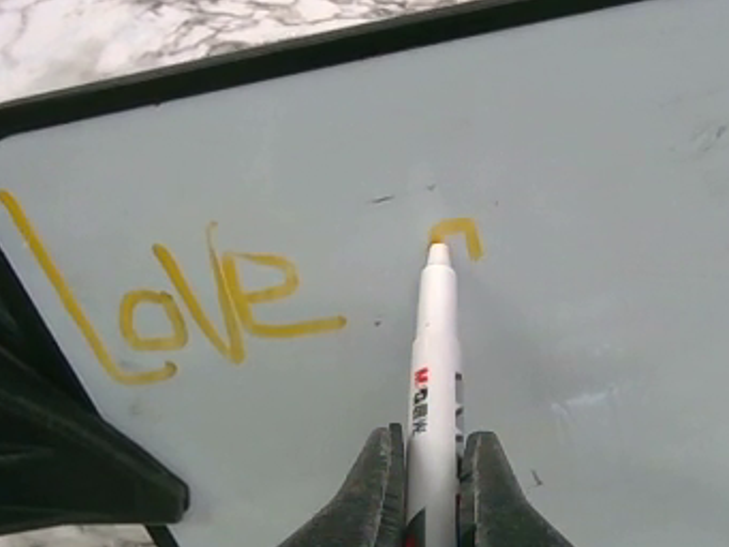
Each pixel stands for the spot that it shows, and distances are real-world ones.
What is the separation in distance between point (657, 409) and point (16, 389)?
15.3 centimetres

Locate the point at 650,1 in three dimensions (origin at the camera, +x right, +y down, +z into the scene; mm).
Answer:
(53, -50, 152)

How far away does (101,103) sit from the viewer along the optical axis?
17.1cm

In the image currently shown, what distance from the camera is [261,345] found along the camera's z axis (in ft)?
0.646

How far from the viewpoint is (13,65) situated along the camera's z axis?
21.54 inches

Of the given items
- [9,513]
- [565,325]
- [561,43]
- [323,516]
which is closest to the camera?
[323,516]

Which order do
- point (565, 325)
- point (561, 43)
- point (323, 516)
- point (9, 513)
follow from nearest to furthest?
point (323, 516) → point (561, 43) → point (565, 325) → point (9, 513)

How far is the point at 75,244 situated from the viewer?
7.34 inches

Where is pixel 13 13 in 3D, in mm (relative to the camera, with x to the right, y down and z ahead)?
(-219, -163, 578)

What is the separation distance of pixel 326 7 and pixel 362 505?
17.63 inches

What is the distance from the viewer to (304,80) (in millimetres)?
164

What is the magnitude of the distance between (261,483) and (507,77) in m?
0.124

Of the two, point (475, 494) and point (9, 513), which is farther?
point (9, 513)

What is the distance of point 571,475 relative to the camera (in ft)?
0.727

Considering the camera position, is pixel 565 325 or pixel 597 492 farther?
pixel 597 492

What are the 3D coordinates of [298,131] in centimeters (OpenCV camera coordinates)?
(-1.2, -2.7, 16.9)

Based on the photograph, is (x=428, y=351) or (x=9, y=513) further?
(x=9, y=513)

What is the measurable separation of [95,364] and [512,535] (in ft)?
0.438

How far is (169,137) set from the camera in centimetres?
17.3

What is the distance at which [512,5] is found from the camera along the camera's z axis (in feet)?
0.508

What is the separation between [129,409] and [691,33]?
5.96 inches

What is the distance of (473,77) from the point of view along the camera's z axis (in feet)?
0.529

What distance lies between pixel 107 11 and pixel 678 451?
1.540 ft
